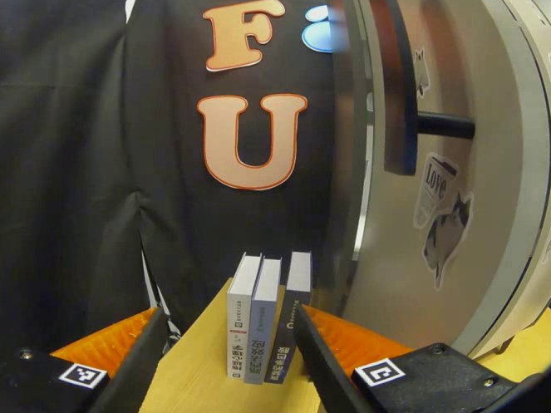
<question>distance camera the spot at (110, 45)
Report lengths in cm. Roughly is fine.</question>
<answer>Roughly 58 cm.</answer>
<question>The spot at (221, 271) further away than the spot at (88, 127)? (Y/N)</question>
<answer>Y.</answer>
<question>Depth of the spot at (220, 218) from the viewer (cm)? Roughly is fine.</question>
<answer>Roughly 77 cm.</answer>
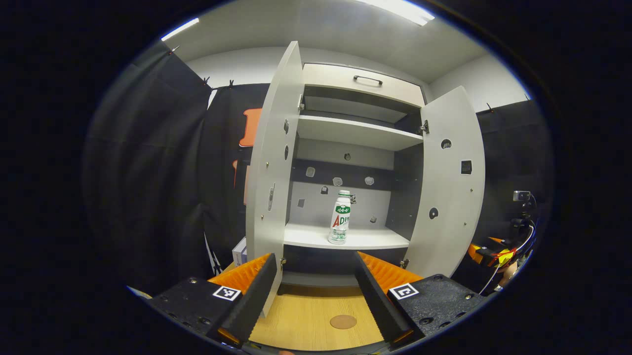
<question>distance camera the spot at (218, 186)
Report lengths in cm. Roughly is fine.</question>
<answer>Roughly 84 cm.</answer>
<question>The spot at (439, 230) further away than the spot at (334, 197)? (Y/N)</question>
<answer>N.</answer>
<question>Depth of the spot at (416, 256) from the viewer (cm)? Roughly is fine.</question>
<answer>Roughly 39 cm.</answer>
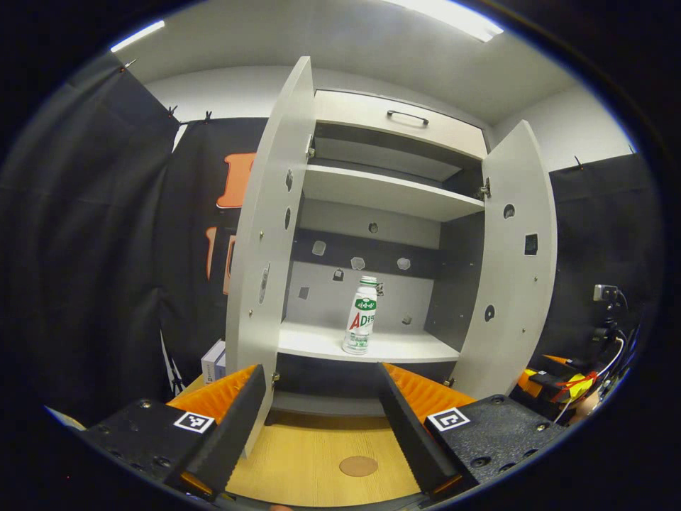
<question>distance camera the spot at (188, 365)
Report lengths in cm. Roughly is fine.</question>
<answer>Roughly 74 cm.</answer>
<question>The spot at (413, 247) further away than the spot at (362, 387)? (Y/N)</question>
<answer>Y.</answer>
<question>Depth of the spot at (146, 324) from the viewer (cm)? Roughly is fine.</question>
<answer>Roughly 62 cm.</answer>
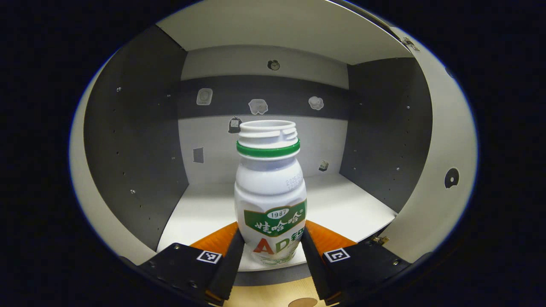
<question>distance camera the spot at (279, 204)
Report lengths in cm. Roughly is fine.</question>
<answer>Roughly 7 cm.</answer>
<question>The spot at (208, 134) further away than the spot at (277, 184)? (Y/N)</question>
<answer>Y.</answer>
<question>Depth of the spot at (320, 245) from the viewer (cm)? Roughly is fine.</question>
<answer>Roughly 8 cm.</answer>
